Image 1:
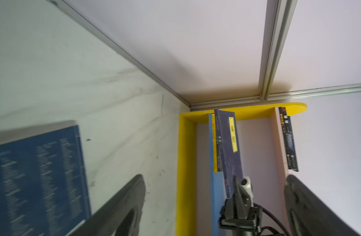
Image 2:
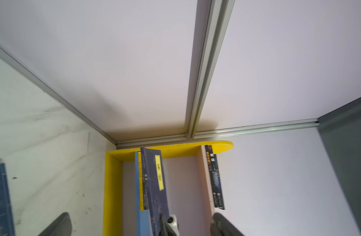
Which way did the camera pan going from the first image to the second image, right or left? right
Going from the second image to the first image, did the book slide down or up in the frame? up
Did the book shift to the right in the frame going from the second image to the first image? yes
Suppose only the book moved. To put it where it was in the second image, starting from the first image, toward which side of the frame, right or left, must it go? left
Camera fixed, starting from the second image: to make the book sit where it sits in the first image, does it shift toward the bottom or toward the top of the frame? toward the top
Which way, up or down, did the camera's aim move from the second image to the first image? down
